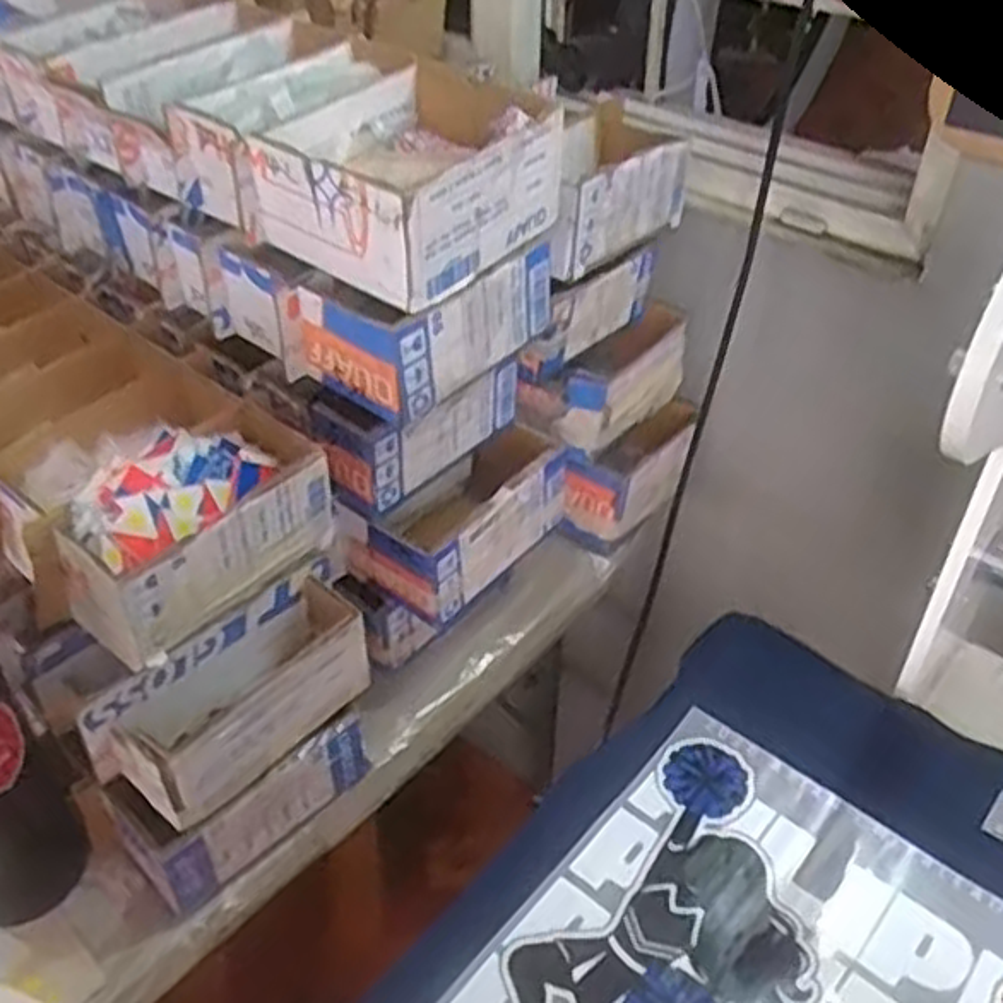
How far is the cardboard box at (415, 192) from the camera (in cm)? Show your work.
Edge pixels: (254, 186), (561, 186)
Real size ≈ 19.4 cm
Size in the image = 561 - 254 = 307 px
Focal length ≈ 1020 px
Depth = focal length · real size / size in the image = 1020 · 19.4 / 307 = 64.5 cm
